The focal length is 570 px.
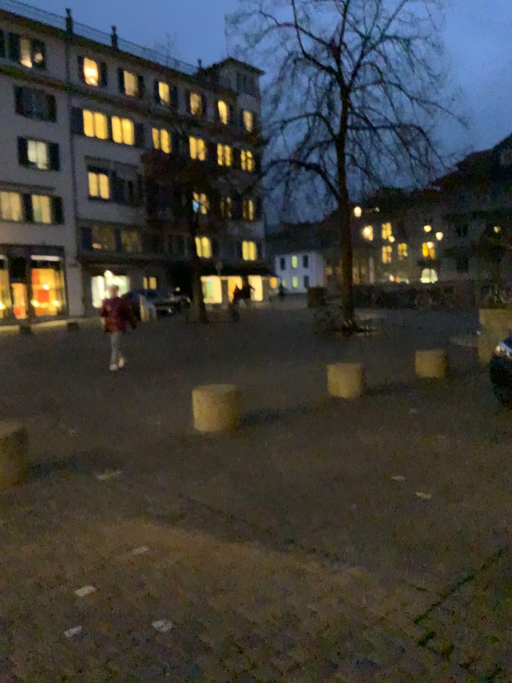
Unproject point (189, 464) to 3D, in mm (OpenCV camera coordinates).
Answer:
(-542, 1077, 4734)

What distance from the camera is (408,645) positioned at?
2.23m

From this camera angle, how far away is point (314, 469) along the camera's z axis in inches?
180

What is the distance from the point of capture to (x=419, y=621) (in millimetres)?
2387

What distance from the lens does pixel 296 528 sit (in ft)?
11.2

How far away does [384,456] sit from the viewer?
4891mm

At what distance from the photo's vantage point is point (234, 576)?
279cm

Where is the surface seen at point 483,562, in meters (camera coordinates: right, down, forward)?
(1.15, 1.16, 2.89)

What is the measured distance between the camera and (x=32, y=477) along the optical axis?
438cm

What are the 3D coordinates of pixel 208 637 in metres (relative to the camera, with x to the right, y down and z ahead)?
(-0.19, 1.20, 2.27)

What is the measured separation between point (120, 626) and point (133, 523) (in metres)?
1.15

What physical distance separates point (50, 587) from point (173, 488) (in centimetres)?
148

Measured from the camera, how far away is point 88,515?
3.63 m

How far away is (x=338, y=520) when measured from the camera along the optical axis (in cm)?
353
